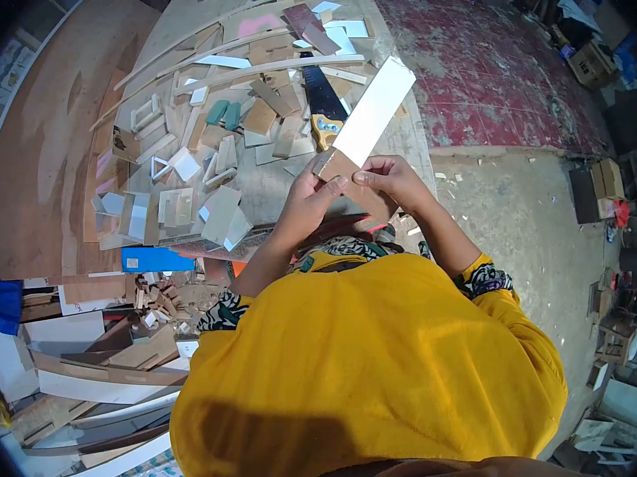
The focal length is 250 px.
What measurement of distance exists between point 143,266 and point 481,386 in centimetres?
150.7

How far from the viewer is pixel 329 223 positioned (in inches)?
27.53

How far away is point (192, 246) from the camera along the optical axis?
27.53 inches

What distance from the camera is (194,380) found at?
19.2 centimetres

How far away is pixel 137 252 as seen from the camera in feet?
3.572

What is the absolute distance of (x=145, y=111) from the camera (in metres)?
0.629

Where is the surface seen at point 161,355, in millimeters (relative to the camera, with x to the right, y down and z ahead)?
(-955, 692, 1128)

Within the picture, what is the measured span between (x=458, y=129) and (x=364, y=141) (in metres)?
1.213

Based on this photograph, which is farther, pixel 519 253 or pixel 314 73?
pixel 519 253

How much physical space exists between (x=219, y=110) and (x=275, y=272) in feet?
1.869

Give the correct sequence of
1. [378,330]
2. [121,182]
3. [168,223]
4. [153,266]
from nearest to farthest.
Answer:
[378,330], [168,223], [121,182], [153,266]

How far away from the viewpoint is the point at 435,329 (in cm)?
18.9

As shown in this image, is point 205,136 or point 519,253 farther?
point 519,253

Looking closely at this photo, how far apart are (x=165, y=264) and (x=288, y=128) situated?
3.648ft

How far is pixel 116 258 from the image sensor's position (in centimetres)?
96.7

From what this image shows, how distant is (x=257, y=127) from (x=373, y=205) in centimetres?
42.2

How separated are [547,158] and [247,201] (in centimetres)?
198.5

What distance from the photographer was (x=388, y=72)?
279 mm

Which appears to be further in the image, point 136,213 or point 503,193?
point 503,193

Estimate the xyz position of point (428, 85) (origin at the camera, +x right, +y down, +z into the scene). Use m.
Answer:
(0.671, -0.954, 1.183)

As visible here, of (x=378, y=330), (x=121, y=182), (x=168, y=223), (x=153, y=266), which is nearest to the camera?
(x=378, y=330)

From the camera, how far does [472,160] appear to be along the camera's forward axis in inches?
48.44

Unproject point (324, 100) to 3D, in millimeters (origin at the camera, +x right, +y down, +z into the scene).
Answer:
(15, -377, 591)
